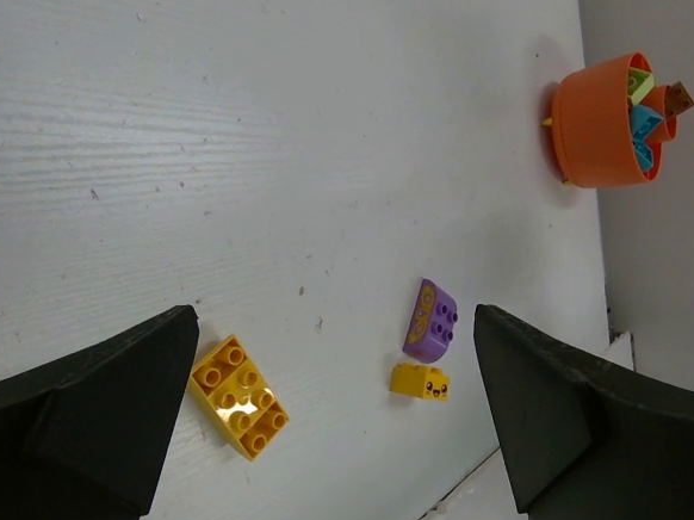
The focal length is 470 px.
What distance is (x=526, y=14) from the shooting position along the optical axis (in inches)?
21.45

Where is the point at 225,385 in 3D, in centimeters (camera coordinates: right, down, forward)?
(-6.3, 6.5, 24.1)

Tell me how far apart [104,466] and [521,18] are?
59.9 centimetres

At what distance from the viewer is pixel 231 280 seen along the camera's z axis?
266 mm

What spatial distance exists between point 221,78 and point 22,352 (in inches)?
6.78

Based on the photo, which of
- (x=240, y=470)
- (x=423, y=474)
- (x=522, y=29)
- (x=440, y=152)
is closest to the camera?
(x=240, y=470)

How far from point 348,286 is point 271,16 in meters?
0.182

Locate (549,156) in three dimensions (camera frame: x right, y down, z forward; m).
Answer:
(0.249, -0.127, 0.571)

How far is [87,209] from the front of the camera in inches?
8.51

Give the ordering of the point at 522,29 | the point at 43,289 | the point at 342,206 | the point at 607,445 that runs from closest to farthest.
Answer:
the point at 607,445 < the point at 43,289 < the point at 342,206 < the point at 522,29

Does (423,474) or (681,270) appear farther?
(681,270)

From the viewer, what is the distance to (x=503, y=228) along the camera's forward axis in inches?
19.13

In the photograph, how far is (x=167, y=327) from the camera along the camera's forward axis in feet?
0.421

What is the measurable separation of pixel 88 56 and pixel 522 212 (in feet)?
1.437

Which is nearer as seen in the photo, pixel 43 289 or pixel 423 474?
pixel 43 289

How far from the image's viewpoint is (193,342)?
0.495 feet

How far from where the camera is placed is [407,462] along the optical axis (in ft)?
1.205

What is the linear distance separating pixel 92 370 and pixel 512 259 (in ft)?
1.521

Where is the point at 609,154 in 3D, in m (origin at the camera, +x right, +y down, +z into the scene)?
(0.291, -0.117, 0.510)

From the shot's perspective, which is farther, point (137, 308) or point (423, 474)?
point (423, 474)

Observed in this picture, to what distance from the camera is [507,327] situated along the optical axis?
120mm

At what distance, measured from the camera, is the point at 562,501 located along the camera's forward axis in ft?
0.290

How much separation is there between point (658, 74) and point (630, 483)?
2.638 feet
